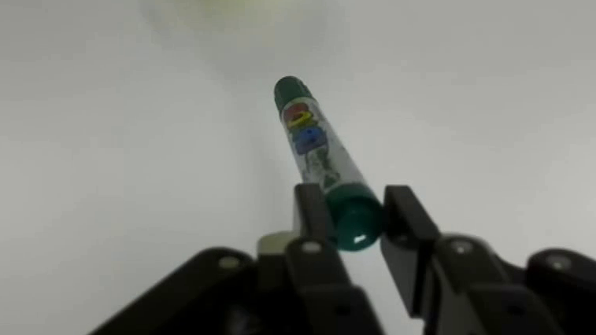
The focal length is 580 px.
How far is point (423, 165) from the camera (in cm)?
36.2
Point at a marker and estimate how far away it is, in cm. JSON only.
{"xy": [328, 168], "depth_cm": 17.8}
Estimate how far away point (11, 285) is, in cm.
41.3
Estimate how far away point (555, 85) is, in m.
0.349
